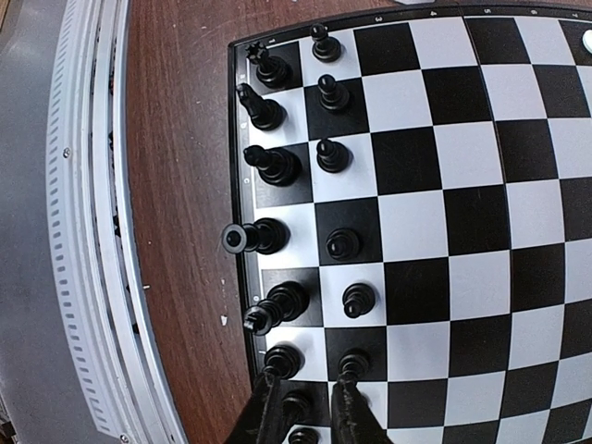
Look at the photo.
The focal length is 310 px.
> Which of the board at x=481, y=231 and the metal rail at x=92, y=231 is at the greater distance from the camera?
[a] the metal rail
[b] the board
[a]
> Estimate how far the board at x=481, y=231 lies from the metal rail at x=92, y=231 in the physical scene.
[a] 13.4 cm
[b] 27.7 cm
[b]
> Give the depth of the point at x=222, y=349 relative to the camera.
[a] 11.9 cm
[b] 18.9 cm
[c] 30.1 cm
[b]
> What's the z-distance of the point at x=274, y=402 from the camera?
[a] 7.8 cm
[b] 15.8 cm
[a]
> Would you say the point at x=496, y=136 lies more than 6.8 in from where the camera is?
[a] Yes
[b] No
[b]
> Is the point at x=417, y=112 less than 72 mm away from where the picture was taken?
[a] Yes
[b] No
[b]
